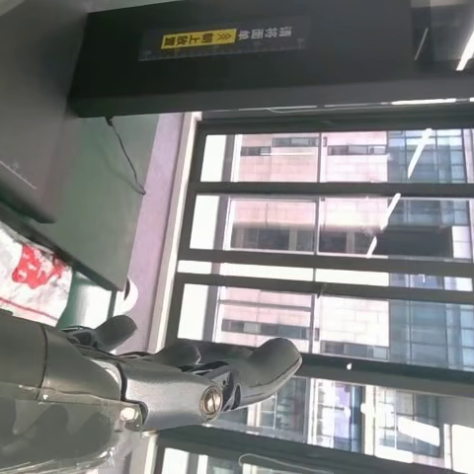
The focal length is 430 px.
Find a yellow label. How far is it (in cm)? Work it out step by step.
Pixel: (216, 37)
Opposite edges: (162, 42), (236, 35)
Span in the image = √((236 - 162)² + (42 - 35)²) = 74 px
True span ≈ 8.9 cm
Depth = focal length · true span / span in the image = 430 · 8.9 / 74 = 51.7 cm
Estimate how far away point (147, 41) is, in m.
0.518
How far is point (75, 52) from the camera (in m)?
0.535
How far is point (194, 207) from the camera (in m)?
2.907
